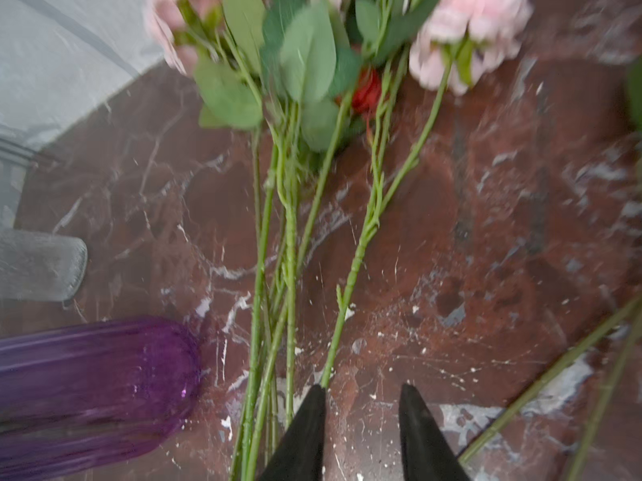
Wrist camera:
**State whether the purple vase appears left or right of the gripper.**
left

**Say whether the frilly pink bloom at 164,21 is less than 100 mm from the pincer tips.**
no

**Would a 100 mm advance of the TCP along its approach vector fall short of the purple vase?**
no

